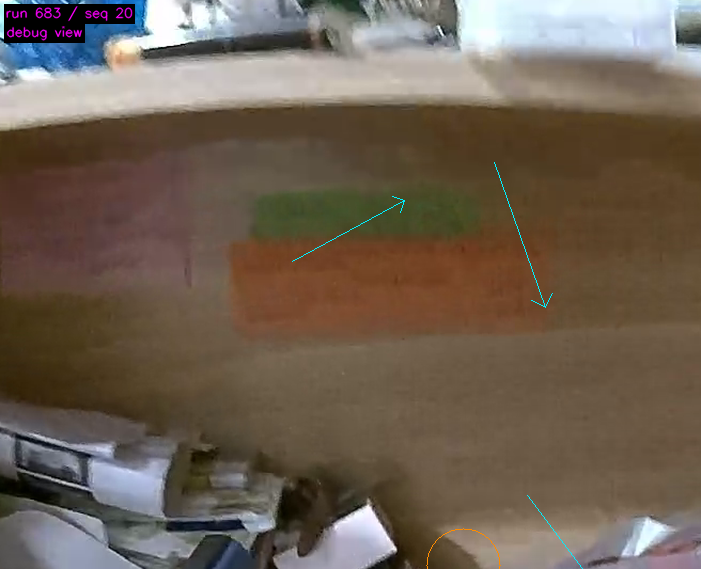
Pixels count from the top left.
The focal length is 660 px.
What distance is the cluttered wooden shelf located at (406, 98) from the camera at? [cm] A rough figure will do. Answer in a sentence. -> In camera coordinates, the cluttered wooden shelf located at (406, 98) has a depth of 19 centimeters.
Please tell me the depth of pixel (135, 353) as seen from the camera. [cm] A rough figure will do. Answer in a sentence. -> Relative to the camera, pixel (135, 353) sits at a depth of 43 centimeters.
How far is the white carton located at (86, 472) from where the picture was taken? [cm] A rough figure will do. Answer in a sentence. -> The camera sees the white carton located at (86, 472) at a depth of 31 centimeters.
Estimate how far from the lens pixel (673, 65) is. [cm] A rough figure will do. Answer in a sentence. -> The depth of pixel (673, 65) is 18 centimeters.
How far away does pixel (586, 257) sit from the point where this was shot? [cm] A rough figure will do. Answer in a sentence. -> The z-distance from the camera to pixel (586, 257) is 42 centimeters.
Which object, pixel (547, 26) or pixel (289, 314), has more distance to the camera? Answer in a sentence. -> Between pixel (547, 26) and pixel (289, 314), the object deeper in the scene is pixel (289, 314).
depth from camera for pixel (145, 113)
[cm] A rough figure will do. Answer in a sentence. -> The distance between the lens and pixel (145, 113) is 20 centimeters.
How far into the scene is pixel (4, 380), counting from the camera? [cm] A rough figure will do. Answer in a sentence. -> Pixel (4, 380) appears at a camera distance of 44 centimeters.
